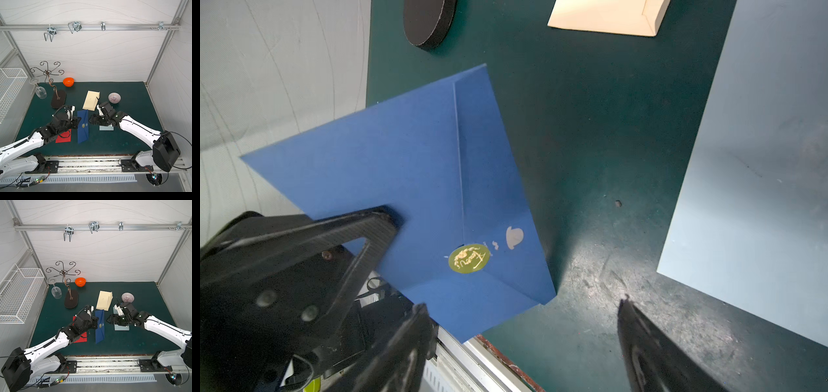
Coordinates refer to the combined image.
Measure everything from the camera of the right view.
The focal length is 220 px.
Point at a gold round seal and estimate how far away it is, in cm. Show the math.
Pixel: (468, 259)
Opposite edges: (448, 262), (490, 255)
Size in pixels = sqrt((490 - 448)^2 + (262 - 255)^2) = 43 px
Physical size ≈ 3.3 cm
Distance = focal length * physical size / size in pixels = 220 * 3.3 / 43 = 16.9 cm
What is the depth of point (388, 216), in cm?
13.5
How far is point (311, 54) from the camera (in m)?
0.459
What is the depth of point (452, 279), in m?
0.184
